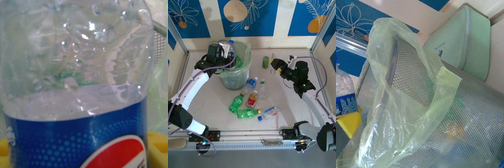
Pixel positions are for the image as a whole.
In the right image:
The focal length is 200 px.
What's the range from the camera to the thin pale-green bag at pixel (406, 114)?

248 millimeters.

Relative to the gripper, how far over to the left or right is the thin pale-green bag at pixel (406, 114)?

Left by 20 millimeters.

